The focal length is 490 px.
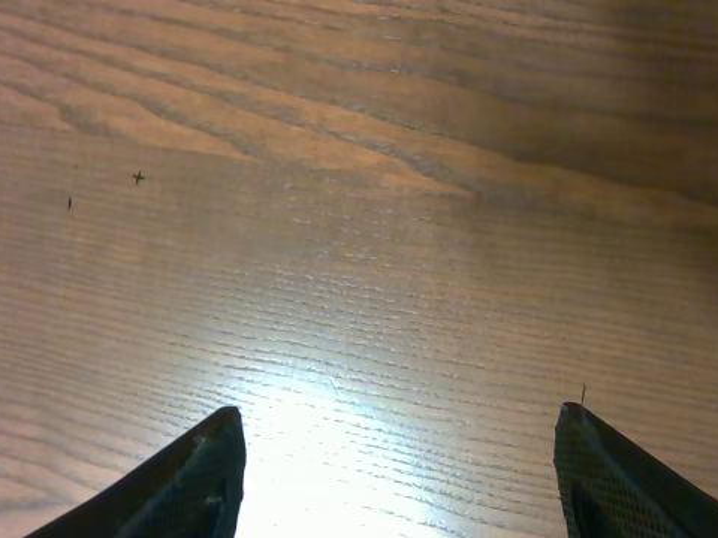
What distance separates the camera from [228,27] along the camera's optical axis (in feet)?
0.789

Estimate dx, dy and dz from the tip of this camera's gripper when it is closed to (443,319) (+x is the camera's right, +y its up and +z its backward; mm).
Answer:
(32, 11, -128)

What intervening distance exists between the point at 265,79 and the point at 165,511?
8.34 inches

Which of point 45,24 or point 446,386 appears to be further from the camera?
point 45,24

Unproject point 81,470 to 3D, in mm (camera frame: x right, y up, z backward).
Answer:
(-136, -99, -249)

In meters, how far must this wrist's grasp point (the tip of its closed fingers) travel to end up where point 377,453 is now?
0.141

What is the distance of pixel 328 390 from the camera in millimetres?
230

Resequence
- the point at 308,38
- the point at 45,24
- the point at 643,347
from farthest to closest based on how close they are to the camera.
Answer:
1. the point at 45,24
2. the point at 308,38
3. the point at 643,347

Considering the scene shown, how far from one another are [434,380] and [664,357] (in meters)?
0.104

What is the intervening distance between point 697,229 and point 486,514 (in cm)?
16.1

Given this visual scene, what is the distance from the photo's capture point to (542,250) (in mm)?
216

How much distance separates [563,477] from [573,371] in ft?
0.447

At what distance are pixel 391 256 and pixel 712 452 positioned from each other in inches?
6.64

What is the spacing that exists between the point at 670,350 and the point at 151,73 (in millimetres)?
278

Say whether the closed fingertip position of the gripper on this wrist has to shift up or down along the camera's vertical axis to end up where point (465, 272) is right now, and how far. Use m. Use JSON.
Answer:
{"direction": "up", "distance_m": 0.033}

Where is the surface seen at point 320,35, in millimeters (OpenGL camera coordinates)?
(-18, 112, -233)

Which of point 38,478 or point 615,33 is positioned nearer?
point 615,33

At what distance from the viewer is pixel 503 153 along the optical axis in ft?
0.719

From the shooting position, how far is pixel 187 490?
0.072 meters

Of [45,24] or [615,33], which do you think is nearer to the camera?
[615,33]

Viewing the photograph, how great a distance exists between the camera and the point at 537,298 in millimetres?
216

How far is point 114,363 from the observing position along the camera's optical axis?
0.247m

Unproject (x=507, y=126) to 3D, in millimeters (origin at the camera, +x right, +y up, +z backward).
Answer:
(69, 66, -219)

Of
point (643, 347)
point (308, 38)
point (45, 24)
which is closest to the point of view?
point (643, 347)

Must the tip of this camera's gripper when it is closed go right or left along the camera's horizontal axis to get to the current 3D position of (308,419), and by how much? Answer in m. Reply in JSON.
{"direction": "left", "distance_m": 0.030}

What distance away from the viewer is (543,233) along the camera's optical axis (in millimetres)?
216

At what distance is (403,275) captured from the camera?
0.225m
